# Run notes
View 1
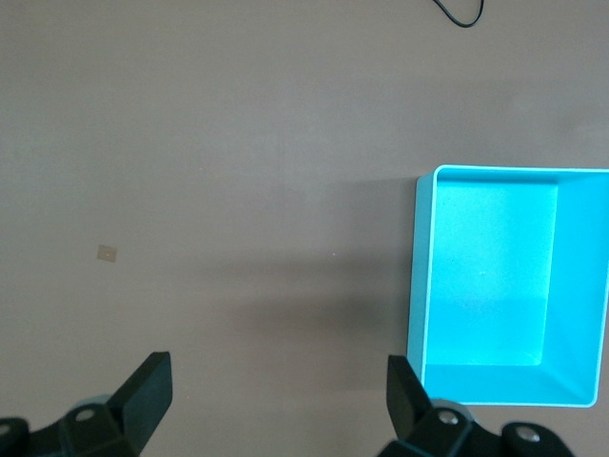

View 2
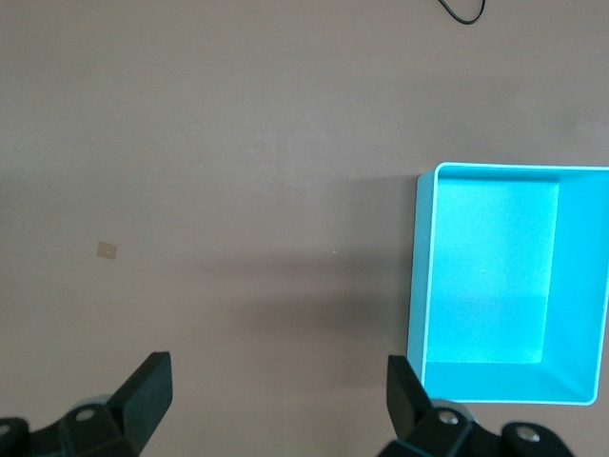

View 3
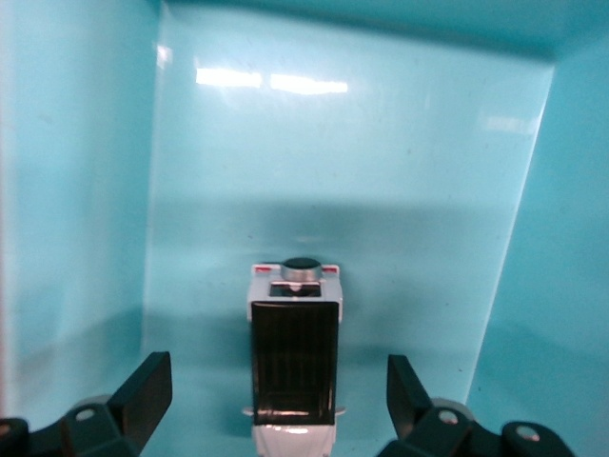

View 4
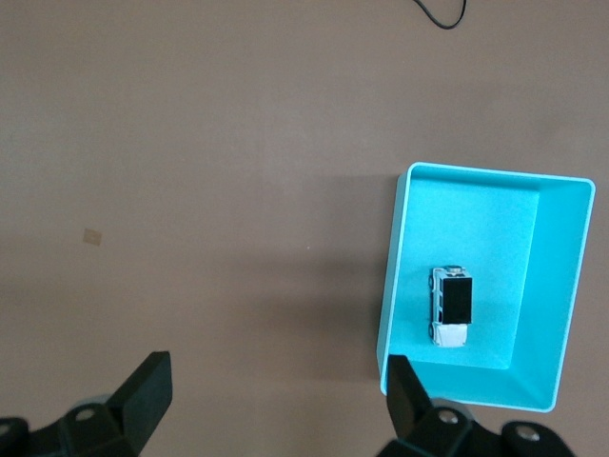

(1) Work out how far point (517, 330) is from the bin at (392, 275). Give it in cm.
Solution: 25.2
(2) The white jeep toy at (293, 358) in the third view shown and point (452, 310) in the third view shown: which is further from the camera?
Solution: point (452, 310) in the third view shown
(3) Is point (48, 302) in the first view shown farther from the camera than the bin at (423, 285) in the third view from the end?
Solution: yep
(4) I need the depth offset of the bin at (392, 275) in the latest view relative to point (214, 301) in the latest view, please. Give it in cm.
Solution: -8.4
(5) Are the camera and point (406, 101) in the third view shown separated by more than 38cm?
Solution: nope
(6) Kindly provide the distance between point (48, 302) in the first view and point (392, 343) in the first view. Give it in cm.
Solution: 55.1
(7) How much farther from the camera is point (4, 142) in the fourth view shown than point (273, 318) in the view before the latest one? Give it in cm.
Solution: 41.3
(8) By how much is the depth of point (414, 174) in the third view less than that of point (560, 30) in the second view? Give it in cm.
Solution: 32.8
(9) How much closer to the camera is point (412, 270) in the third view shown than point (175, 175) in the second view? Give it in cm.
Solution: 32.9
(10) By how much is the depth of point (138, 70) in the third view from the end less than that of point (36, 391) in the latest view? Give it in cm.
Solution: 8.6
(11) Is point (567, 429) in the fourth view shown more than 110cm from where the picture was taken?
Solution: nope
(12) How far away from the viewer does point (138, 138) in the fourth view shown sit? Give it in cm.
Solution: 57.9
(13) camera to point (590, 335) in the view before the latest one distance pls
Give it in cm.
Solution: 16.9
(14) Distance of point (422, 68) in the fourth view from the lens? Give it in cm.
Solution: 55.6
